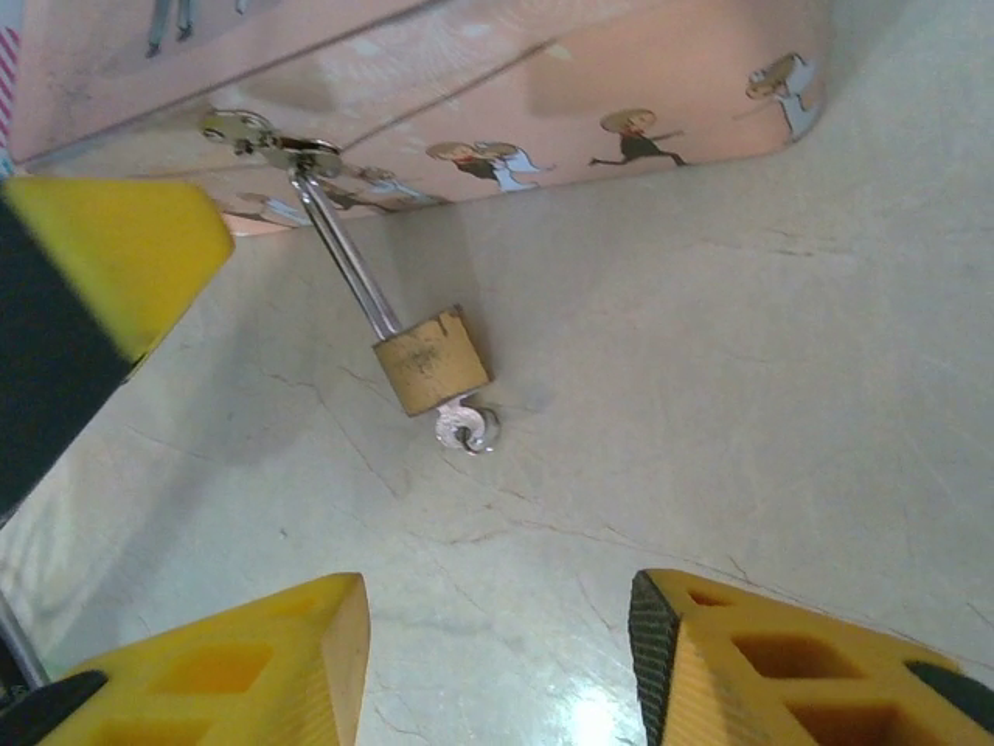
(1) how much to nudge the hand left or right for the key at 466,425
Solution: 0.9 cm to the left
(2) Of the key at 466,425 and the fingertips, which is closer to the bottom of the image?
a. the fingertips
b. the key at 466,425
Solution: a.
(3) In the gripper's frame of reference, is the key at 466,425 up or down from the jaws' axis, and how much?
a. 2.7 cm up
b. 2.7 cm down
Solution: b.
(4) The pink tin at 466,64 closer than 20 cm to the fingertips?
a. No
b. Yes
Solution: b.
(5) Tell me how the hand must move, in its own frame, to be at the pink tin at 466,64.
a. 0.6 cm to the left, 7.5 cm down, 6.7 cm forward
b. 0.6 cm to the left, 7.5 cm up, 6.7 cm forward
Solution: b.
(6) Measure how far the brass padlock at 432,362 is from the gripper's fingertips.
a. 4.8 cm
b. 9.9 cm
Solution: b.
